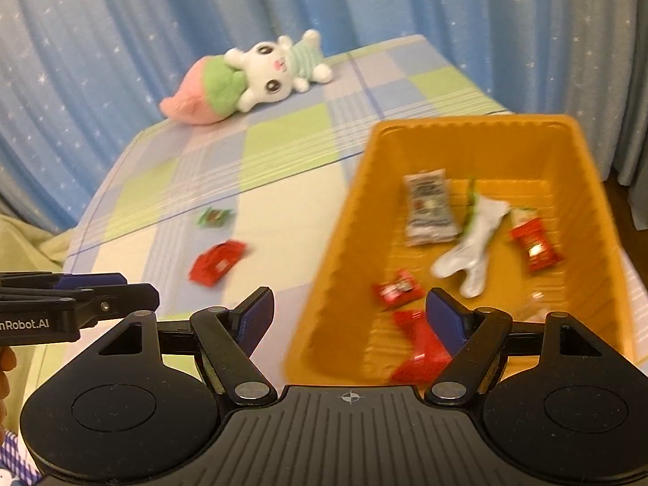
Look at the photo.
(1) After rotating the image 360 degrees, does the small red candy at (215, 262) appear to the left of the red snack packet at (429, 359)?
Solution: yes
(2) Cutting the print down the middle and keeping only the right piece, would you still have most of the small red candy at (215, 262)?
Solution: no
